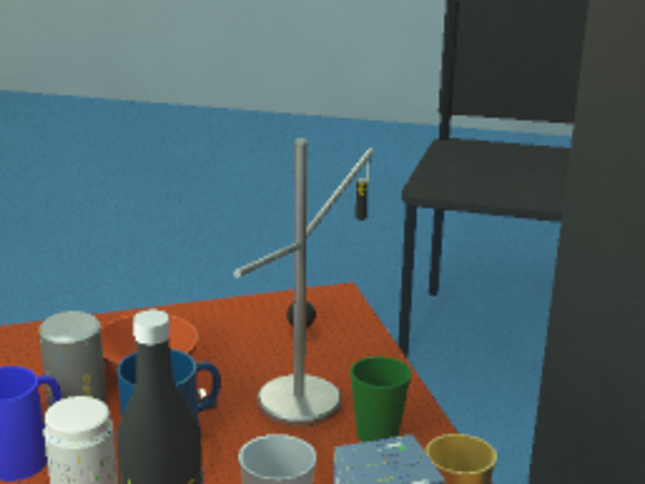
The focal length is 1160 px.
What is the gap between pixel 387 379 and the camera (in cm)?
135.3

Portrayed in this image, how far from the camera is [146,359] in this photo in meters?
0.98

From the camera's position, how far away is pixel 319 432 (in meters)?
1.35

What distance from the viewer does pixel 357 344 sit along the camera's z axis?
5.063 feet

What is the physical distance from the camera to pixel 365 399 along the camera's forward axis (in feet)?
4.28

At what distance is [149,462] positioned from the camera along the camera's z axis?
99.5cm

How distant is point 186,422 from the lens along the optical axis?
100.7 centimetres

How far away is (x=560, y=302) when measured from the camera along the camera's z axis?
1.80 meters

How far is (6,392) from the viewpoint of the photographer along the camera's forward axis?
128.4 centimetres
